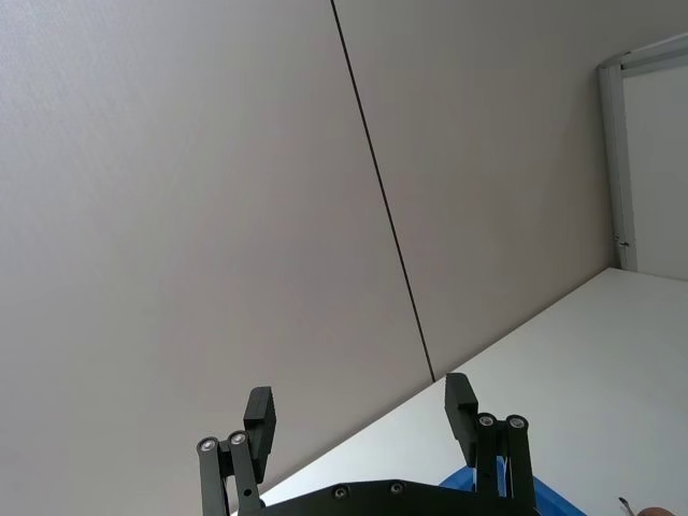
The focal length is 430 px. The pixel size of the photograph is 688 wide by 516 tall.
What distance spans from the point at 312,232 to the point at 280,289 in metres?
0.077

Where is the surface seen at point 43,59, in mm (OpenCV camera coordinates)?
(-264, -168, 367)

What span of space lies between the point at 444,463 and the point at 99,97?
1.707ft

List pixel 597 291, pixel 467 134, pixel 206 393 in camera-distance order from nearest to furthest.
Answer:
1. pixel 206 393
2. pixel 467 134
3. pixel 597 291

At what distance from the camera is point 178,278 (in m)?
0.442

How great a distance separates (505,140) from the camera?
2.035 feet

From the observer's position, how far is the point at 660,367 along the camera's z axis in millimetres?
517

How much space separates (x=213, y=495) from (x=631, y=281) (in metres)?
0.778

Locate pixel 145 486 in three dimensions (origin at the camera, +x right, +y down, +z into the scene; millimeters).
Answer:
(-215, 252, 451)

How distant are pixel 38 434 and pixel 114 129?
299mm

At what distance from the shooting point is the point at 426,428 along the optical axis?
1.752 feet

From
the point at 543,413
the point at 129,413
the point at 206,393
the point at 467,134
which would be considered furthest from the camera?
the point at 467,134

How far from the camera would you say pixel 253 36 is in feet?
1.458

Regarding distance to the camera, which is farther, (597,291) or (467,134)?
(597,291)

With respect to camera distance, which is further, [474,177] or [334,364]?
[474,177]

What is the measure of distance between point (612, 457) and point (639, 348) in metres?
0.197

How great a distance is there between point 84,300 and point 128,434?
0.489ft

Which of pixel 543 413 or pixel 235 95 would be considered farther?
pixel 543 413

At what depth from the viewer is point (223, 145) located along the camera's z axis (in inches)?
17.56

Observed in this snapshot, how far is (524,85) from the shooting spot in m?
0.619

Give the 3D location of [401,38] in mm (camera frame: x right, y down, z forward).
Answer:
(69, -264, 521)

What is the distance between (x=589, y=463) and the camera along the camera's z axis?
424mm

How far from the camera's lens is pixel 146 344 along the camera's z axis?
0.435 m
